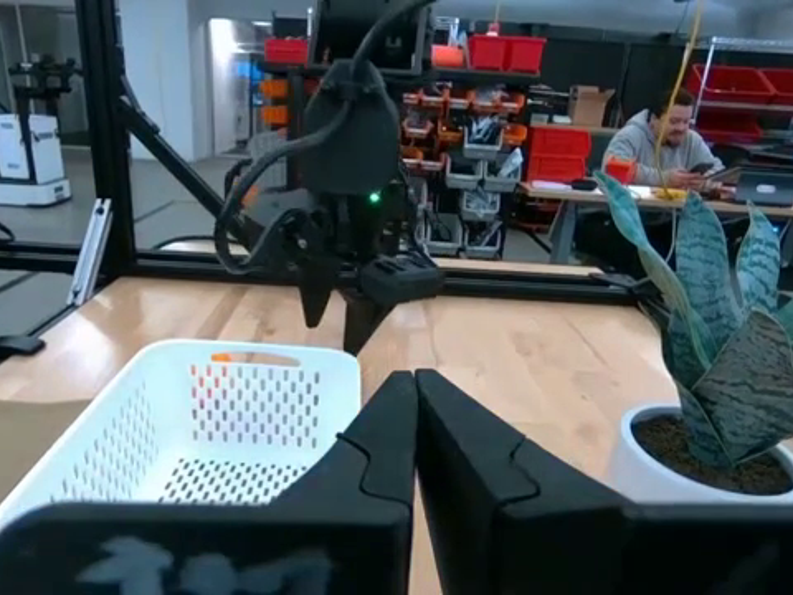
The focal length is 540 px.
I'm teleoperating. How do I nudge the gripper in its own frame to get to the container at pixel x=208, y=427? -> left: 11.6 cm, down: 16.2 cm and forward: 22.6 cm
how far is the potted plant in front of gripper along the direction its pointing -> approximately 11.3 cm
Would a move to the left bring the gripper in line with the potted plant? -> no
